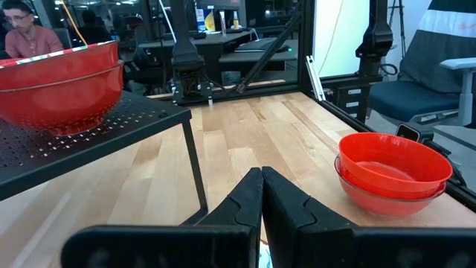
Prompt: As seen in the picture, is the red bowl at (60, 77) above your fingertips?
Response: yes

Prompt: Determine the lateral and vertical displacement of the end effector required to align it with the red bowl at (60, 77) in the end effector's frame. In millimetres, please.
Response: 150 left; 35 up

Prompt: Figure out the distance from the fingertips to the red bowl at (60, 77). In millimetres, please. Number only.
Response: 180

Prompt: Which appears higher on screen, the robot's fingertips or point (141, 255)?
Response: the robot's fingertips

